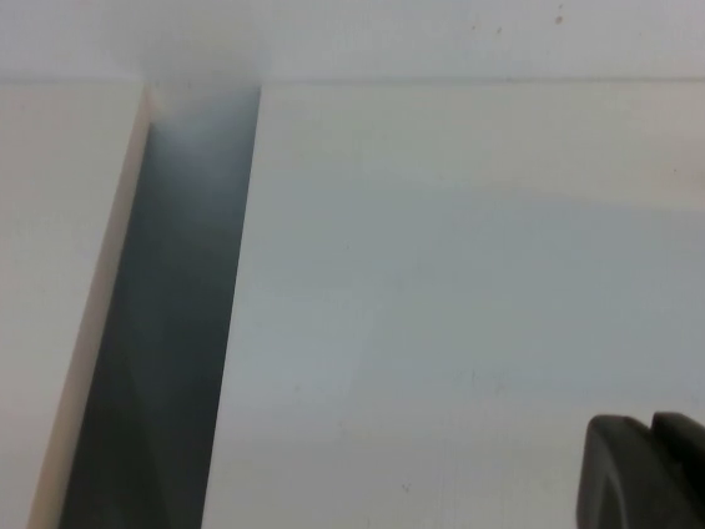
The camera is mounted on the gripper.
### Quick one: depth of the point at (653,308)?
37 cm

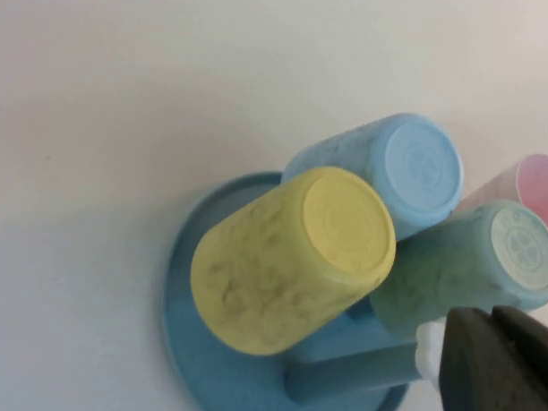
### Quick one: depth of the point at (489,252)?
27 cm

